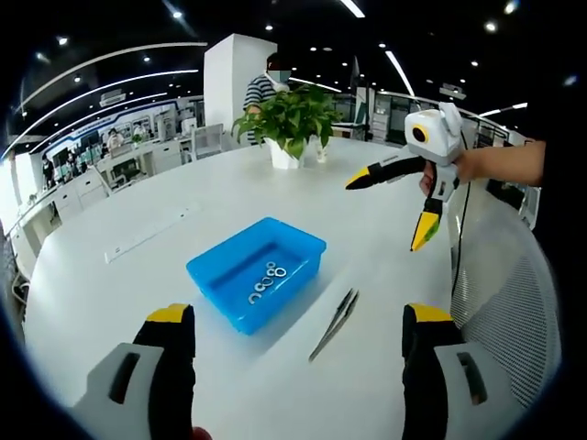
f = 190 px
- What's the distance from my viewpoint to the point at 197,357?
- ~162 millimetres.
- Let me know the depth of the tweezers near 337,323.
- ~217 millimetres.
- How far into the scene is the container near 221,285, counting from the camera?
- ~261 millimetres.
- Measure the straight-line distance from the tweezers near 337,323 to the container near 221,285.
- ~172 millimetres.
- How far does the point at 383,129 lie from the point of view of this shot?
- ~5359 millimetres.
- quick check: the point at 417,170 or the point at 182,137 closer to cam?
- The point at 417,170.
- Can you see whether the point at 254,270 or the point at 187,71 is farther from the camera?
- The point at 187,71.
